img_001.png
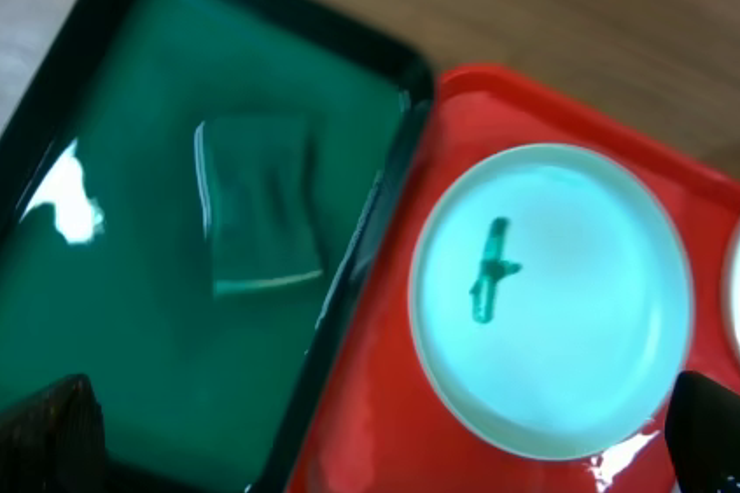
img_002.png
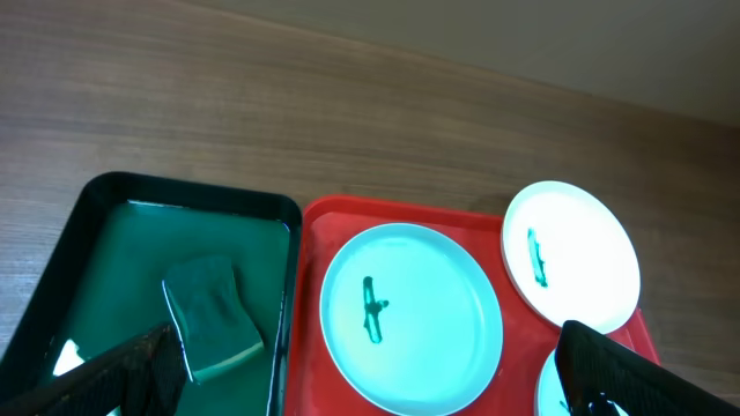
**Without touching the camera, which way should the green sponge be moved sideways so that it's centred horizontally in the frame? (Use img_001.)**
Right.

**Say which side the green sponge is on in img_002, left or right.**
Left.

